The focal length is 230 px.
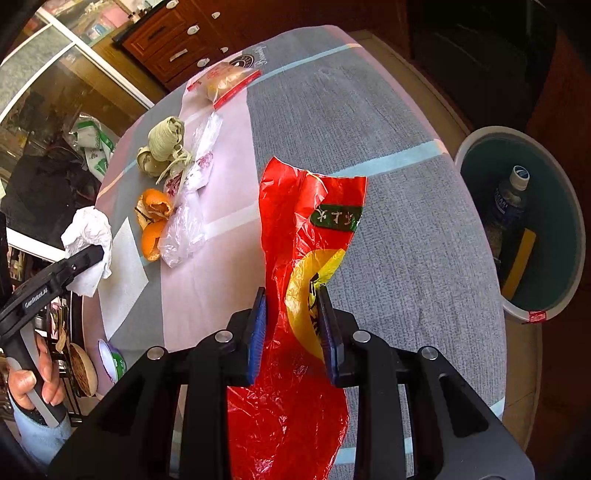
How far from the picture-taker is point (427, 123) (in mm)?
157

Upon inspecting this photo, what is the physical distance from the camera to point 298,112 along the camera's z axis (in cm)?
21.0

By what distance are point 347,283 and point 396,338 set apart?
0.05 metres

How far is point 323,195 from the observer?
104 mm

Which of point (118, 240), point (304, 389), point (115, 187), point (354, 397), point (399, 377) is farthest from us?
point (115, 187)

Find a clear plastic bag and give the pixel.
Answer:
(188, 218)

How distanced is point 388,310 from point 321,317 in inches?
2.39

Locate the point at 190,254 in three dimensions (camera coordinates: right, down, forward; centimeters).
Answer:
(-9.9, 1.6, 20.4)

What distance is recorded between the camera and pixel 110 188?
35.0cm

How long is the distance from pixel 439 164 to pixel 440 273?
0.276 ft

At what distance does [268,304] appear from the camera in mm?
108

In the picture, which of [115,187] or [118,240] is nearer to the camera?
[118,240]

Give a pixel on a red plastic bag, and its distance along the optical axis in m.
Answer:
[307,229], 0.102 m

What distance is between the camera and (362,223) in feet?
0.51

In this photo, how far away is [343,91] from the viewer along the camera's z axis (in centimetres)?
19.7

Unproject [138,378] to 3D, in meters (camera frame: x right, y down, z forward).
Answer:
(-0.050, 0.046, 0.051)

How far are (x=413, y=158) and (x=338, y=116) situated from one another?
0.270ft

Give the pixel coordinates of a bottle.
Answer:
(512,196)

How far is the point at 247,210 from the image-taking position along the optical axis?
19.4 centimetres
